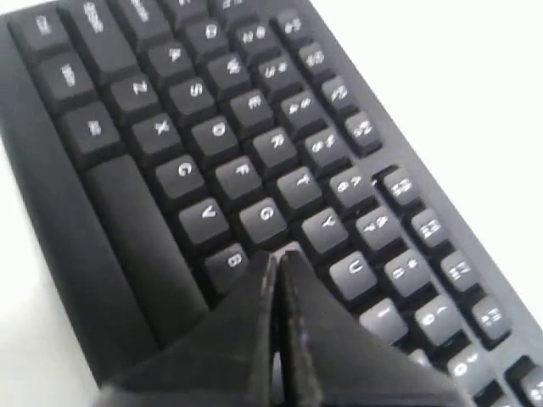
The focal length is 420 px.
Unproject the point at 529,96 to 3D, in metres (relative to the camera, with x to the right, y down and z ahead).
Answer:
(0.145, -0.050, 0.237)

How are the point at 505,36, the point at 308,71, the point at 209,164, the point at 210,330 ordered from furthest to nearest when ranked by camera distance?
the point at 505,36
the point at 308,71
the point at 209,164
the point at 210,330

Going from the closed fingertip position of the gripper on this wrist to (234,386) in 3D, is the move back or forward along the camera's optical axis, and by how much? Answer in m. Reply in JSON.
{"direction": "back", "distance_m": 0.067}

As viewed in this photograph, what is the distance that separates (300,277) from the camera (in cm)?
9.6

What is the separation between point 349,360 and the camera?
6.2 centimetres

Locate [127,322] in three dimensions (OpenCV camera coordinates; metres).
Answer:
(-0.046, 0.044, 0.135)

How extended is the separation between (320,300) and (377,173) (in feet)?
0.314

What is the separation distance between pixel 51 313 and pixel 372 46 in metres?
0.193

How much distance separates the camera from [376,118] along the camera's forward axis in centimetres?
18.1

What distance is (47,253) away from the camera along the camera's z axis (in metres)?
0.142

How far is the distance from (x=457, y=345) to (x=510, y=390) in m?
0.024

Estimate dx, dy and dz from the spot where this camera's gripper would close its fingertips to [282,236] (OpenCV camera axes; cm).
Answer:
(0.3, -1.5, 3.2)

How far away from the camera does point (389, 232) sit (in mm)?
159

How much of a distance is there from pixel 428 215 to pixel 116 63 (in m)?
0.135

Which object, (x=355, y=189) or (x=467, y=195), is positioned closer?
(x=355, y=189)

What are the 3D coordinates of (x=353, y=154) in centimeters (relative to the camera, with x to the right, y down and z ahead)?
(3.4, -1.3, 17.1)

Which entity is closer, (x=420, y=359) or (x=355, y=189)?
(x=420, y=359)

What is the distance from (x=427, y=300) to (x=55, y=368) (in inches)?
5.10

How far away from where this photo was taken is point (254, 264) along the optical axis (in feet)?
0.344

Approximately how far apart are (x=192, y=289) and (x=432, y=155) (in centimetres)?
13.5

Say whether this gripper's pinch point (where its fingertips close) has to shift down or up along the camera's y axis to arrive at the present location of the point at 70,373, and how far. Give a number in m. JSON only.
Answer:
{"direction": "down", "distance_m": 0.028}

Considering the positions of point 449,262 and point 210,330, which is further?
point 449,262

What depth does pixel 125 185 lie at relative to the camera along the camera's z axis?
0.147 m

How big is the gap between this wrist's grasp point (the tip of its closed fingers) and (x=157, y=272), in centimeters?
4.4

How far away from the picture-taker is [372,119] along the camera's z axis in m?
0.177

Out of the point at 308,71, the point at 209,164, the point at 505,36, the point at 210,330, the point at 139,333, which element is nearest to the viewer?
the point at 210,330

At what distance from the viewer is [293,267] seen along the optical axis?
0.336ft
